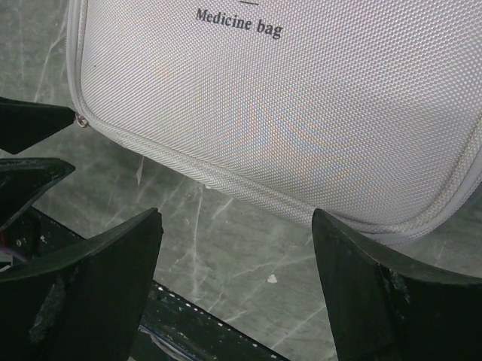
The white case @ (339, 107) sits 7.2 cm from the gripper's fingertips.
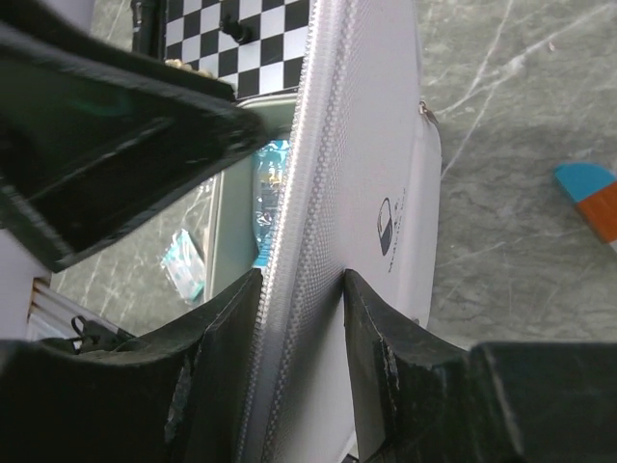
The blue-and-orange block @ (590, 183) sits 27.3 cm from the gripper's fingertips.
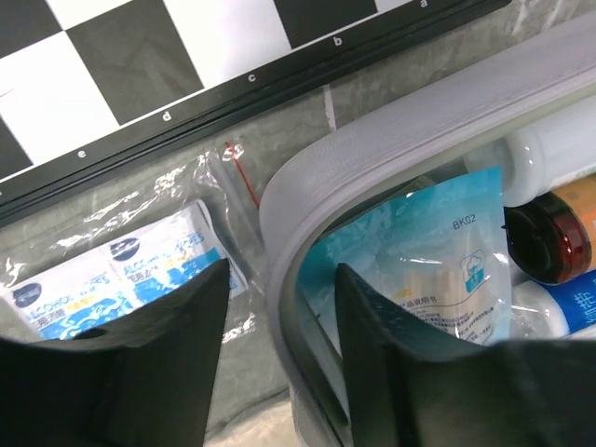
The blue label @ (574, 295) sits 14.1 cm from the gripper's fingertips.
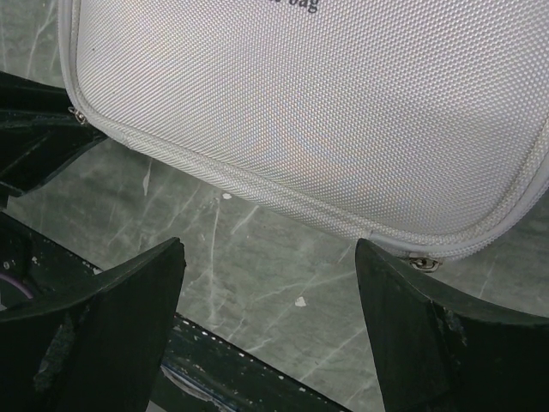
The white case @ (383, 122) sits 7.1 cm from the gripper's fingertips.
